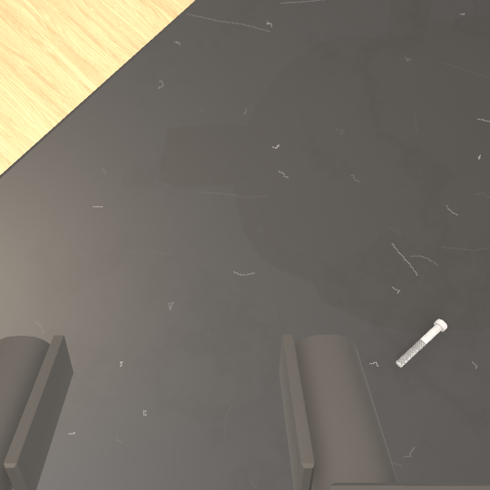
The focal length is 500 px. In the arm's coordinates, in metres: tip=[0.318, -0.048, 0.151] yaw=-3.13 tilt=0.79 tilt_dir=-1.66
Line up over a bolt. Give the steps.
Bolt: pixel (422, 342)
Going straight down, the gripper lands at: (172, 348)
Offset right in the picture ≈ 0.097 m
Offset up in the picture ≈ 0.002 m
Picture right, in the arm's axes = (cos(yaw), sin(yaw)) = (cos(-3.13), sin(-3.13)) = (-1.000, -0.012)
Picture up, in the arm's axes = (-sin(yaw), cos(yaw)) = (0.012, -1.000)
Move = offset right * picture right + offset up * picture up = 0.097 * (-1.000, -0.012) + 0.002 * (0.012, -1.000) = (-0.097, -0.003) m
Target = tip + move = (0.318, -0.048) + (-0.097, -0.003) = (0.221, -0.051) m
Distance to move = sqrt((-0.097)^2 + (-0.003)^2) = 0.097 m
Lined up before moving (within 0.02 m)? 0.097 >= 0.02, so no
